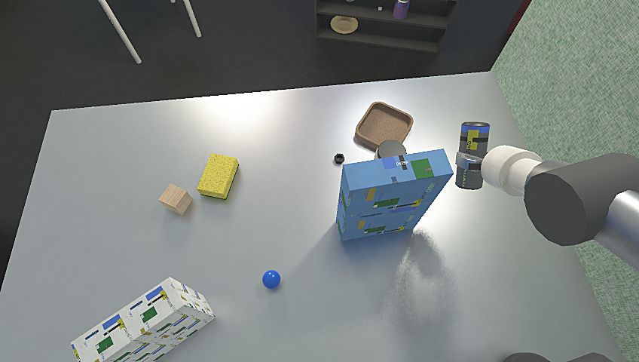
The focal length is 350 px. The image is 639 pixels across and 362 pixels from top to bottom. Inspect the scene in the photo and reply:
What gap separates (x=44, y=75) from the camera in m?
1.971

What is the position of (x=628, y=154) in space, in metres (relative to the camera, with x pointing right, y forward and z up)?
(0.374, 0.423, 0.031)

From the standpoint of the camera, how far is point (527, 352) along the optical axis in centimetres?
74.0

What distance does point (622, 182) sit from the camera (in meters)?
0.397

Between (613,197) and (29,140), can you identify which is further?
(29,140)

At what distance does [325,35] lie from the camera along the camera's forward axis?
2104mm

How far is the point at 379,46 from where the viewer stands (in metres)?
2.080

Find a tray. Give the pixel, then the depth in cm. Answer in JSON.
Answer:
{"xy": [383, 125], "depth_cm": 103.8}

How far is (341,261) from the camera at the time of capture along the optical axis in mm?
858

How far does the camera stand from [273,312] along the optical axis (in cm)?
80.4

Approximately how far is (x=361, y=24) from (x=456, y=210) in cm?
160.9

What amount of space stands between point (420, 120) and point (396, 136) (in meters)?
0.097

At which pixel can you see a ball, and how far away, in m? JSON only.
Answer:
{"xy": [271, 279], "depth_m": 0.796}

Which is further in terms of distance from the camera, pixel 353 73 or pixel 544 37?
pixel 353 73

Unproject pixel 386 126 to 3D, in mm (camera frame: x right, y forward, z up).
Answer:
(200, 1037, 162)

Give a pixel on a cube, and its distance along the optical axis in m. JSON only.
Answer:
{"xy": [175, 199], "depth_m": 0.876}

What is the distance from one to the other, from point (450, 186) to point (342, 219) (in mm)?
360

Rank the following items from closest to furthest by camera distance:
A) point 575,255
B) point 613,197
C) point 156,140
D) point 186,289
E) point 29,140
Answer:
1. point 613,197
2. point 186,289
3. point 575,255
4. point 156,140
5. point 29,140

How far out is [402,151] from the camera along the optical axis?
87.1 cm

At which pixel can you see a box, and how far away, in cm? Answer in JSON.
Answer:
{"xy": [389, 192], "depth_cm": 65.9}

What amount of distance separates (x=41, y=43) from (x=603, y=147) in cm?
272.9
